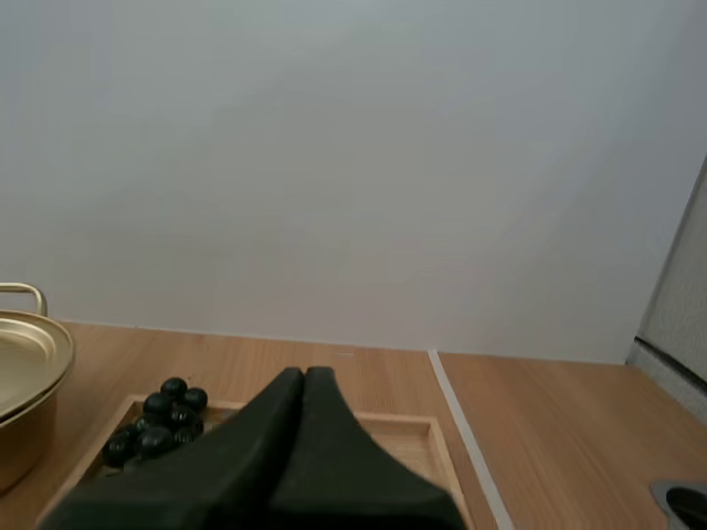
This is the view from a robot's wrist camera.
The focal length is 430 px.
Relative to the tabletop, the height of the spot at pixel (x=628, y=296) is 9 centimeters.
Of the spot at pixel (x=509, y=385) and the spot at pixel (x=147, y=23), the spot at pixel (x=147, y=23) is higher.
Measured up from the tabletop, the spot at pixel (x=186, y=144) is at 21 centimeters.
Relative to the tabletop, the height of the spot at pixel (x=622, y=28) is 37 centimeters.
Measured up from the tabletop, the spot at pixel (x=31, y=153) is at 19 centimeters.
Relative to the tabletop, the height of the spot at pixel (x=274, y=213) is 15 centimeters.
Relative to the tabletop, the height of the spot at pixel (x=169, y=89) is 26 centimeters.
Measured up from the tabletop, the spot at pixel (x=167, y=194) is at 16 centimeters.
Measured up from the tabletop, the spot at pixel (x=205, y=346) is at 0 centimeters.
